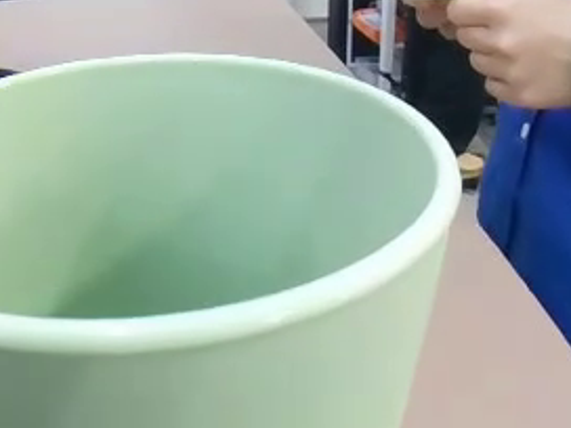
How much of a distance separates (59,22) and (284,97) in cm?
81.3

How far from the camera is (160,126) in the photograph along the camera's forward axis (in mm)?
130

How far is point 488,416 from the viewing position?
29.3 cm

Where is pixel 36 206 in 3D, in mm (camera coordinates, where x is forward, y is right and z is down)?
(125, -42, -2)

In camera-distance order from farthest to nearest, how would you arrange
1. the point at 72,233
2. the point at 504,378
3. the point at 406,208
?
the point at 504,378 → the point at 72,233 → the point at 406,208

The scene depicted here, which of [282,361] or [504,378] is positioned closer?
[282,361]

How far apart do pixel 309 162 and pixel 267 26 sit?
73.9 cm

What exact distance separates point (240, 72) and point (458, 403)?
0.216 meters

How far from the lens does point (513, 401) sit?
0.990 feet

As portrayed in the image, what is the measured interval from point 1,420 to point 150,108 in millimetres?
72

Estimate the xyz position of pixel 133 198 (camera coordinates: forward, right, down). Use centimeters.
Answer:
(13.3, -2.7, -0.3)

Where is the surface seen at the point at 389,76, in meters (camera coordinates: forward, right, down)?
(3.215, 0.452, -0.585)

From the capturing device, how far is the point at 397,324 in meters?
0.080

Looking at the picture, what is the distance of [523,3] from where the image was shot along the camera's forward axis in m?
0.456

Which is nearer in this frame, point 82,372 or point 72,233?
point 82,372

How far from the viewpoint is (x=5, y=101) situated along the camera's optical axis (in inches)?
4.60

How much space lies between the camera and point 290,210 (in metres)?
0.130

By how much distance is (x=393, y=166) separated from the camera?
0.364ft

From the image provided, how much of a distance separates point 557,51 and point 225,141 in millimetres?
381

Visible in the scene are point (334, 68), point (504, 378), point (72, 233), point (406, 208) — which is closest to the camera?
point (406, 208)

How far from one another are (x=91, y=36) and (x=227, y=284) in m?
0.707

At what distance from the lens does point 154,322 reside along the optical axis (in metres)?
0.065

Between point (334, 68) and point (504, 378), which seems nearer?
point (504, 378)
